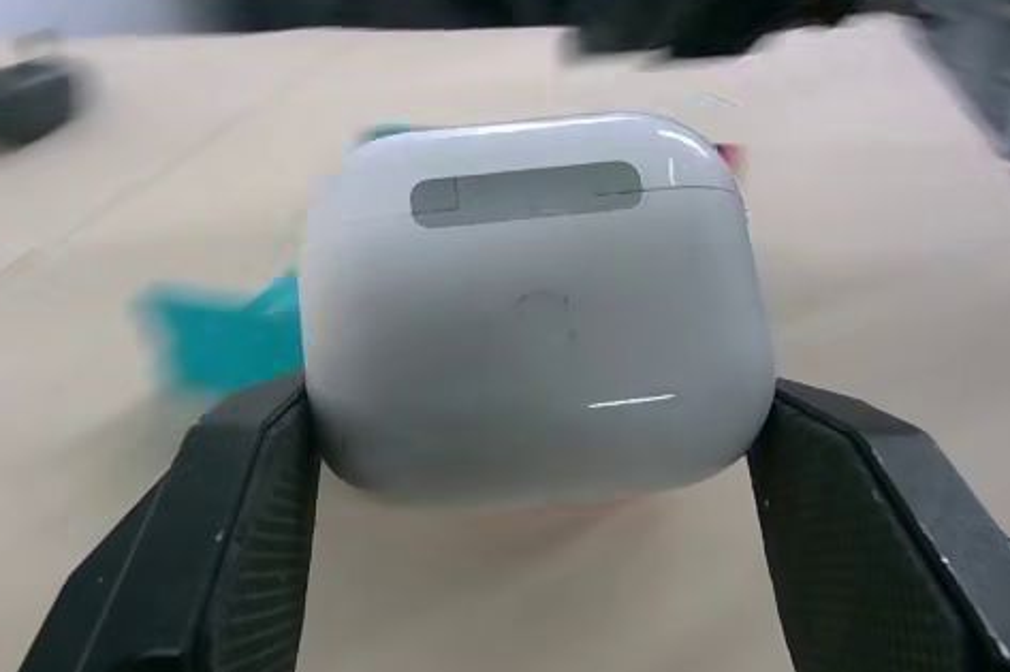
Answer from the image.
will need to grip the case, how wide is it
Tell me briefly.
Width-wise, the case comes in at 0.050 m.
